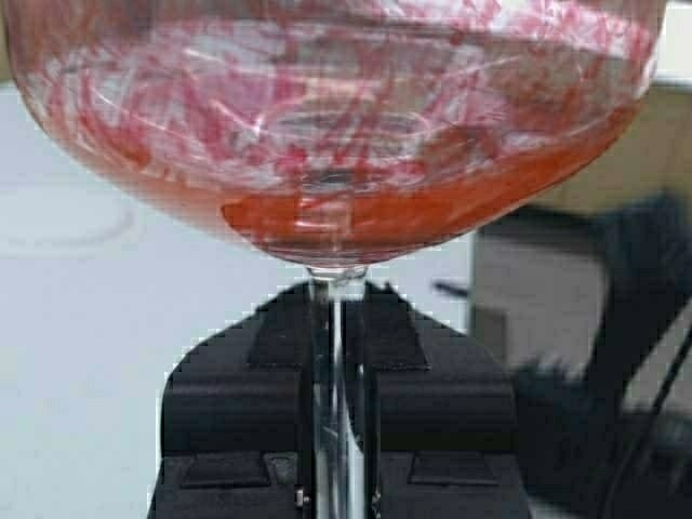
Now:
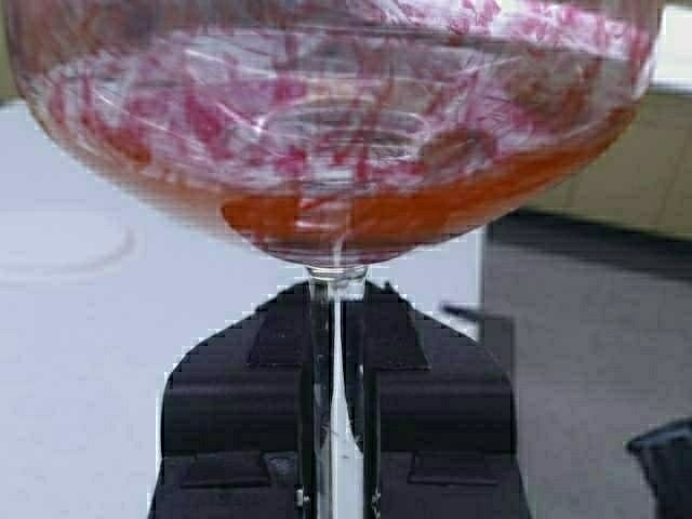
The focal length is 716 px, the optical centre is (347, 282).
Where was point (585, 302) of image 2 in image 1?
[576, 293]
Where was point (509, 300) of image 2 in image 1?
[501, 291]
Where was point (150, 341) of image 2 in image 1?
[149, 309]
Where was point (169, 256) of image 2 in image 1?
[166, 232]
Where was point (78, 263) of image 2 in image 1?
[77, 237]
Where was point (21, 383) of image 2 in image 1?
[23, 346]
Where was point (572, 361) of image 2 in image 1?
[562, 351]
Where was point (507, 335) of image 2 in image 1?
[498, 325]
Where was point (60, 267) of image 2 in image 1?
[59, 240]
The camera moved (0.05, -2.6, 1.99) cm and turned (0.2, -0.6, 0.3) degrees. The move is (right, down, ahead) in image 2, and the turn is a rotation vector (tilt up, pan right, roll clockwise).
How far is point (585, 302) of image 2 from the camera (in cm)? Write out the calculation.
In image 1: (576, 293)
Lens distortion: small
With the camera's turn undone = (576, 293) rotated by (-0.2, 0.6, -0.3) degrees = (584, 294)
Shift in y = 294 - 302 = -8 px, too small to triangulate
Depth by eye ~ 277.7 cm
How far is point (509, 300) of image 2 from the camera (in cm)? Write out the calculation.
In image 1: (501, 291)
Lens distortion: small
With the camera's turn undone = (501, 291) rotated by (-0.2, 0.6, -0.3) degrees = (509, 293)
Shift in y = 293 - 300 = -7 px, too small to triangulate
Depth by eye ~ 271.8 cm
